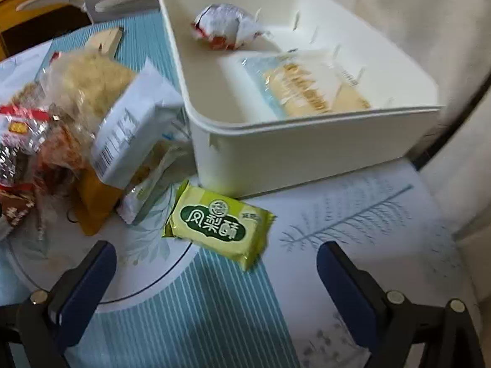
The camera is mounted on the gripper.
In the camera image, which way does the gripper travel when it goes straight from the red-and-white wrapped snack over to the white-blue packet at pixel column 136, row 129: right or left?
left

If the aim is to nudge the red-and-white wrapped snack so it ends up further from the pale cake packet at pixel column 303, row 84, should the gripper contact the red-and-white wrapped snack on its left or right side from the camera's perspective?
right

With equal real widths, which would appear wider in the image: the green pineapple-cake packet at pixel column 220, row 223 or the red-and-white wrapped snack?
the green pineapple-cake packet

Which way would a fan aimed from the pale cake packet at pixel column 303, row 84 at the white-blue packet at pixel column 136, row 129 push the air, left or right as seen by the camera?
left

